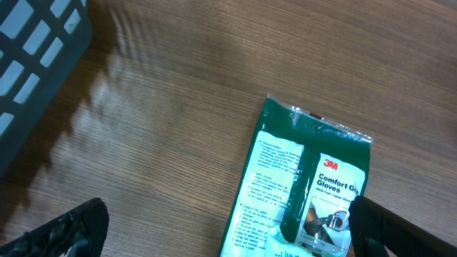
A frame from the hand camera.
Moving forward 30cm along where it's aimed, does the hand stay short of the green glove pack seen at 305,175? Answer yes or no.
No.
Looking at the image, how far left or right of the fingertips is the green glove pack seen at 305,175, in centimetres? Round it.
right 8
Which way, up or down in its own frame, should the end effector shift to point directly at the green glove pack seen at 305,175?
down
